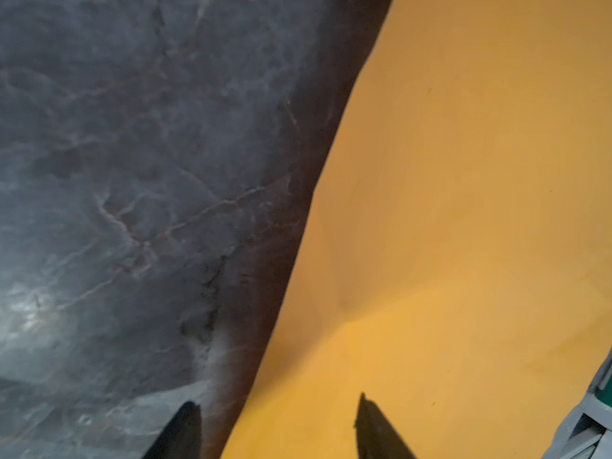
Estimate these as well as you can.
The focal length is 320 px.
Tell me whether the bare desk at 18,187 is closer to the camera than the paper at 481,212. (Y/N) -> Y
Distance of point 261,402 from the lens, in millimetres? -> I'd estimate 117mm.
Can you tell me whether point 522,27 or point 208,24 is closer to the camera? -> Point 208,24, it seems.
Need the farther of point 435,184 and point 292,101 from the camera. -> Farther: point 435,184
